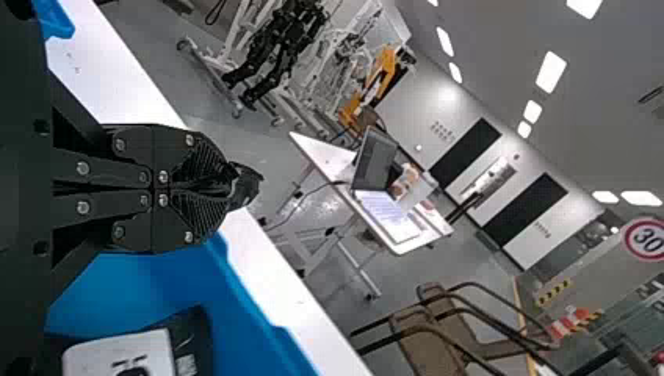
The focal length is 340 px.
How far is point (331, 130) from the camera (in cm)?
522.1
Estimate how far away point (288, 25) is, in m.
3.113
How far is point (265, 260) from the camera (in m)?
0.470
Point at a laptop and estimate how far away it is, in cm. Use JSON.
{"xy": [379, 149], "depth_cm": 131.7}
